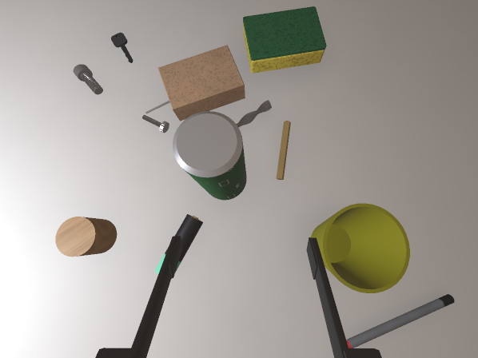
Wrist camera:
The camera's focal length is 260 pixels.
What is the vertical displacement of the pen at <400, 321> from the gripper axis in the tool frame?

165 millimeters down

Is my hand nearer to the can at <212, 153> or to the cup at <364, 248>?

the can

I need to know which of the bolt at <162, 126> and the driver bit at <283, 150> is closer to the gripper fingertips.

the driver bit

how far left right up down to get on the box at <202, 82>

56 millimeters to the left, then 50 millimeters up

Tell the distance of the fingers tips to the cylinder at <85, 236>.

200 millimeters

